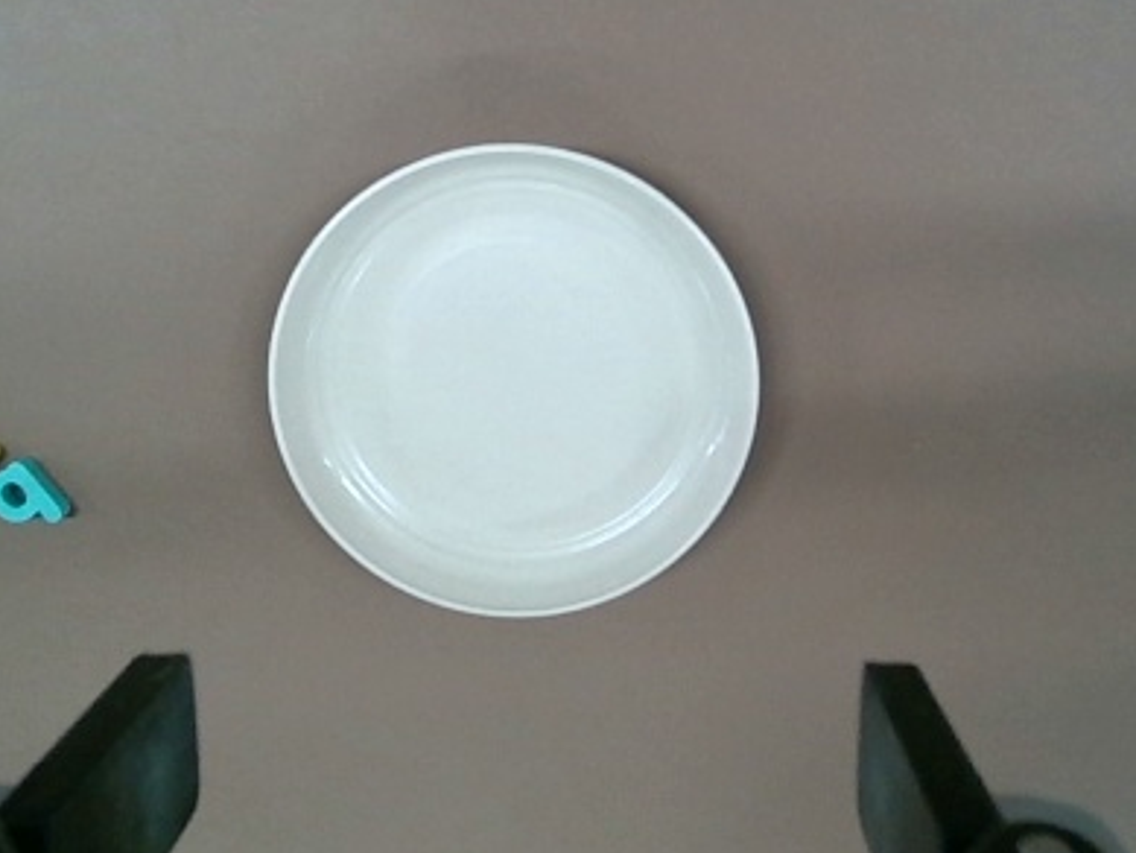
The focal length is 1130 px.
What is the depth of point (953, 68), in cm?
45.8
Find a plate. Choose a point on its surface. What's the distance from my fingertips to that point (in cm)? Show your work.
Where the fingertips would meet: at (537, 687), depth ≈ 16.4 cm
Plate: at (518, 366), depth ≈ 47.9 cm
Forward = object depth - fingertip depth = 47.9 - 16.4 = 31.5 cm
Right of the fingertips ≈ -2.9 cm
Down from the fingertips ≈ -2.2 cm
Straight-line distance = √(forward² + right² + down²) = √(31.5² + (-2.9)² + (-2.2)²) = 31.7 cm
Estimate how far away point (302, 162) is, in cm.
46.8
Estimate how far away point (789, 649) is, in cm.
50.4
